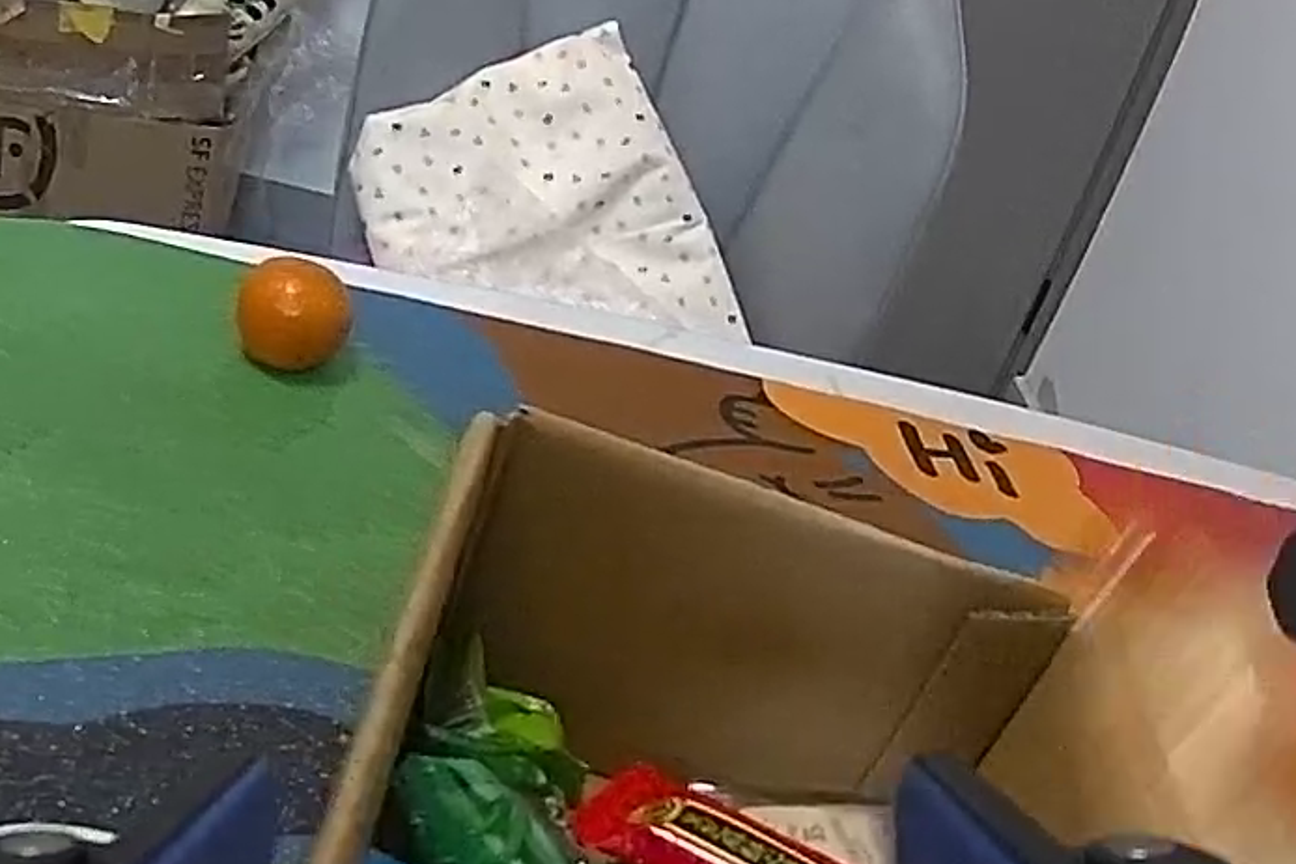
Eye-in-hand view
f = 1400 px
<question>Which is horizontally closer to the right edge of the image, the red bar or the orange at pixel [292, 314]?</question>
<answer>The red bar.</answer>
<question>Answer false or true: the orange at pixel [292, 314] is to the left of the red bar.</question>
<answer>True.</answer>
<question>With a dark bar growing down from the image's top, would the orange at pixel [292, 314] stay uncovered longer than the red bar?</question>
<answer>No.</answer>
